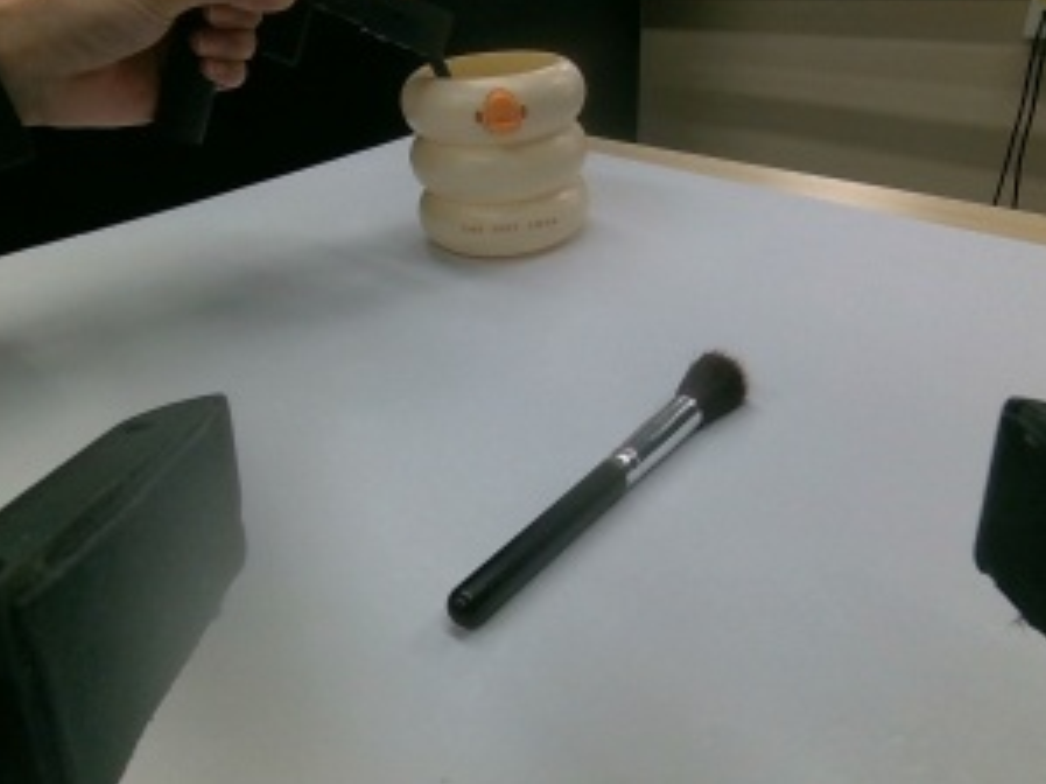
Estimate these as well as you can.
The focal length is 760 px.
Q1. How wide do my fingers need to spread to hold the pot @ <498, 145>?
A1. 9.7 cm

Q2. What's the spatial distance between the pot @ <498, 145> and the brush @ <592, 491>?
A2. 22.2 cm

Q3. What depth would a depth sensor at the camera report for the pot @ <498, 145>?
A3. 39.7 cm

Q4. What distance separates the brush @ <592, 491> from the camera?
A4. 24.3 cm

